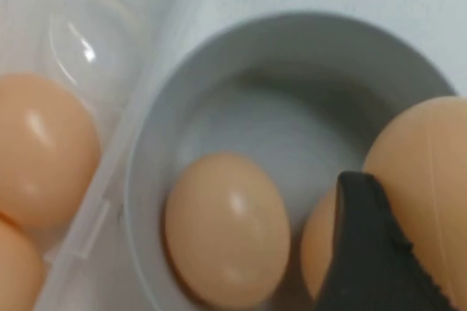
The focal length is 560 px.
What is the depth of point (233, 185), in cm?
20.3
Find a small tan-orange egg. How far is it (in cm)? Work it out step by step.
Pixel: (34, 149)
Edge pixels: (34, 75), (34, 226)
Apparent span = 226 - 75 = 151 px
Real span ≈ 5.6 cm
Depth = focal length · real span / apparent span = 560 · 5.6 / 151 = 20.8 cm
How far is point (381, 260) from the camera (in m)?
0.08
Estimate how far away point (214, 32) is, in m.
0.25
